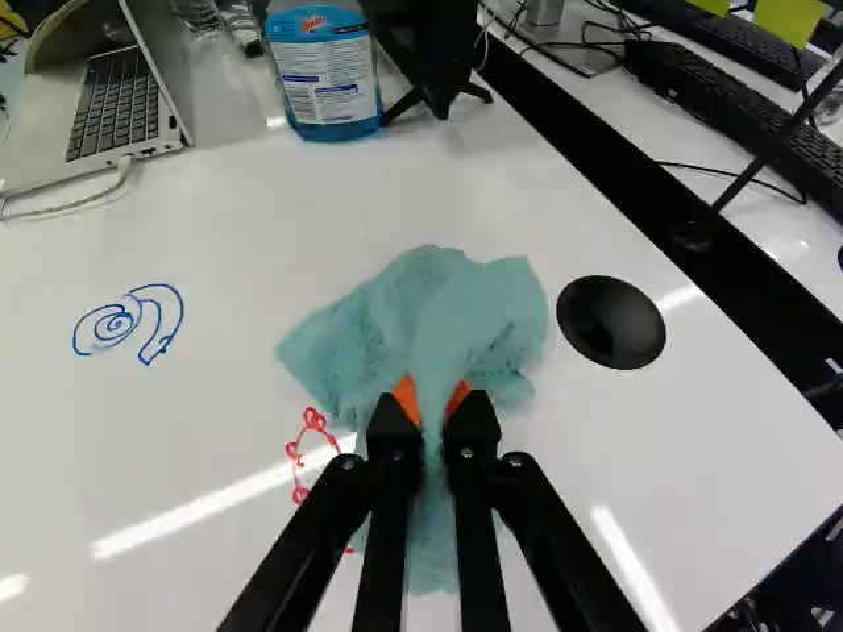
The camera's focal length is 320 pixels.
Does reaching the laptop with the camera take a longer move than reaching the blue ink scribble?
Yes
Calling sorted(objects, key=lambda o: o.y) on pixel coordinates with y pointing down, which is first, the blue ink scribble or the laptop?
The laptop
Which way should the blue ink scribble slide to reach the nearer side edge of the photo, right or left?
Left
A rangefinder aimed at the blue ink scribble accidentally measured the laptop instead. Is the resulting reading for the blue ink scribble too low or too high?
Too high
